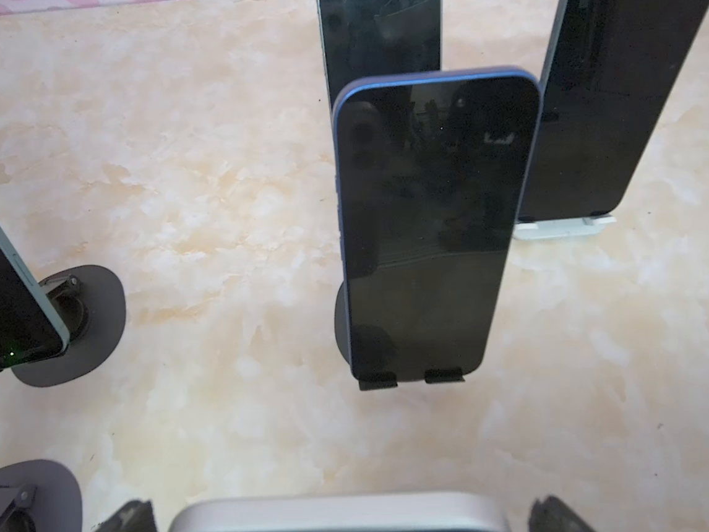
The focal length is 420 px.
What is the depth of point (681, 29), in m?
0.206
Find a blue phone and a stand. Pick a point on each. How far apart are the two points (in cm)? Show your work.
Blue phone: pixel (435, 136), depth ≈ 14.5 cm
Stand: pixel (84, 291), depth ≈ 30.2 cm
Difference in the image plane ≈ 22.4 cm
Depth difference = 30.2 - 14.5 = 15.7 cm
Straight-line distance = sqrt(difference in the image plane^2 + depth difference^2) = sqrt(22.4^2 + 15.7^2) = 27.4 cm
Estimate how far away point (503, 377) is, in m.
0.256
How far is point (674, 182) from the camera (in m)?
0.307
